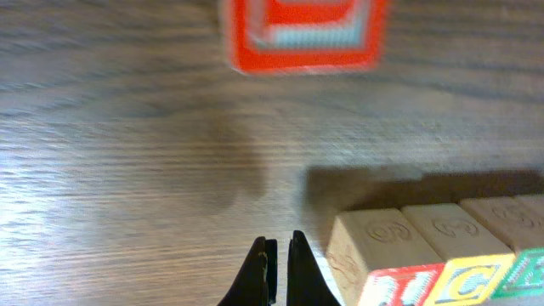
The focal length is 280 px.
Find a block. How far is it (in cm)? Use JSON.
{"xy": [386, 264], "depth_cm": 9.5}
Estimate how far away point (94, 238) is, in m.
0.103
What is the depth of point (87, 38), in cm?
7.2
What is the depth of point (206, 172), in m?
0.097
